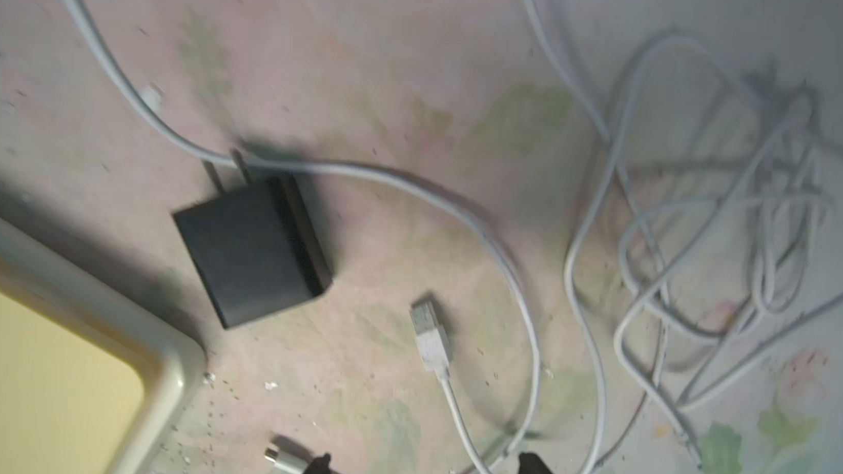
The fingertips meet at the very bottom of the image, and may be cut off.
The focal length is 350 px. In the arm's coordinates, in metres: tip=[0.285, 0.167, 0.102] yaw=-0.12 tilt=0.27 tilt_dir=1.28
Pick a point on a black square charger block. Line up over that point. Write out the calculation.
Black square charger block: at (249, 252)
Spot straight below the gripper: (410, 338)
Error right in the picture ≈ -0.067 m
Error up in the picture ≈ 0.048 m
Picture right, in the arm's axes = (cos(yaw), sin(yaw)) = (cos(-0.12), sin(-0.12)) = (0.993, -0.120)
Picture up, in the arm's axes = (-sin(yaw), cos(yaw)) = (0.120, 0.993)
Move = error right × picture right + error up × picture up = -0.067 × (0.993, -0.120) + 0.048 × (0.120, 0.993) = (-0.061, 0.056) m
Target = tip + move = (0.285, 0.167) + (-0.061, 0.056) = (0.224, 0.223) m
Length of the move = √((-0.061)² + 0.056²) = 0.083 m
Lined up already (within 0.02 m)? 0.083 ≥ 0.02, so no
